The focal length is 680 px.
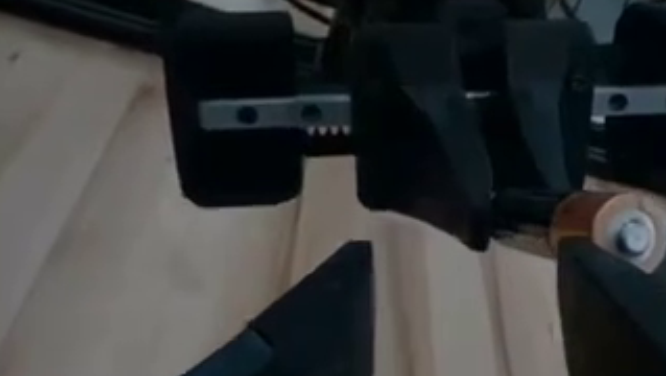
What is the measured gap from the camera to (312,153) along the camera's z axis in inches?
8.99

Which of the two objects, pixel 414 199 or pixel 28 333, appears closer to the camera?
pixel 414 199

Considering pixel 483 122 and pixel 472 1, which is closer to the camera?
pixel 483 122

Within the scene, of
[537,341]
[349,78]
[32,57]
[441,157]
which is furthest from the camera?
[32,57]

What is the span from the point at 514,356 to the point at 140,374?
0.226 metres

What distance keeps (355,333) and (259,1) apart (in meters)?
0.628

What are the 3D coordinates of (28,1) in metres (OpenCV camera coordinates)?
(-0.237, -0.147, 0.541)

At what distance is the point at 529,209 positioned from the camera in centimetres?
13.4

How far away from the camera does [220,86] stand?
8.41 inches

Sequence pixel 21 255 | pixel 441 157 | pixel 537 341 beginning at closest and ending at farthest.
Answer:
pixel 441 157
pixel 21 255
pixel 537 341

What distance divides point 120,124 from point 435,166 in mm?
367

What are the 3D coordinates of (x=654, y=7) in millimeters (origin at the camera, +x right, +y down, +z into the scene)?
(107, -60, 214)

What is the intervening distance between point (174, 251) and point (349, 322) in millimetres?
354

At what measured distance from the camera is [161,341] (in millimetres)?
371

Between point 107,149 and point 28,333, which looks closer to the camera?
point 28,333

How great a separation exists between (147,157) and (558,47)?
340 mm

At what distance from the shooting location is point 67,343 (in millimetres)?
355

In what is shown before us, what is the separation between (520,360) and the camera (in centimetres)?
43.1

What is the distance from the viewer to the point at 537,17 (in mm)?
207

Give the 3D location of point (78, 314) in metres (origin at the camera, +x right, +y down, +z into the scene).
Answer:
(-0.132, 0.065, 0.369)

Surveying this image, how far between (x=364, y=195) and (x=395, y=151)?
2.0cm

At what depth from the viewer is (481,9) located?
0.206 meters

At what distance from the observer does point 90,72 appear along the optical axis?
1.708 ft
